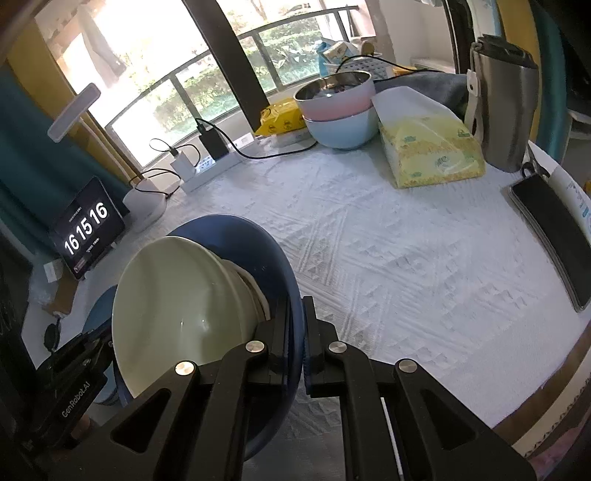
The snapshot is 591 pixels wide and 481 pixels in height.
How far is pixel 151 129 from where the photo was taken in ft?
5.116

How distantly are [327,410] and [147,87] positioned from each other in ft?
7.134

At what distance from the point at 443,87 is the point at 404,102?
132 millimetres

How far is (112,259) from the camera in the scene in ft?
1.378

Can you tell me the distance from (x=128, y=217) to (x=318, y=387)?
25.54 inches

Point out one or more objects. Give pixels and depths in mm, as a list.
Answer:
- table (369, 241): 218 mm

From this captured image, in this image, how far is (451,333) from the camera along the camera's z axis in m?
0.135

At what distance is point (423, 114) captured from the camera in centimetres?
20.4

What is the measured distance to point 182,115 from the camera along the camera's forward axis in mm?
1586

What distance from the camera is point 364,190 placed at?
10.33 inches

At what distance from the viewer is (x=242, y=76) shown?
17.58 inches

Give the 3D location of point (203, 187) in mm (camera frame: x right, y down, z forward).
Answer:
(-183, -110, 434)

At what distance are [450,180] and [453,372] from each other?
207 millimetres

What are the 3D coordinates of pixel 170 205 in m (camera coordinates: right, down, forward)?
(-0.272, -0.080, 0.451)

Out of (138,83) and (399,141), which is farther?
(138,83)

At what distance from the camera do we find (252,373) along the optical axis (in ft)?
0.233

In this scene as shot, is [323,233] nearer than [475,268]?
No
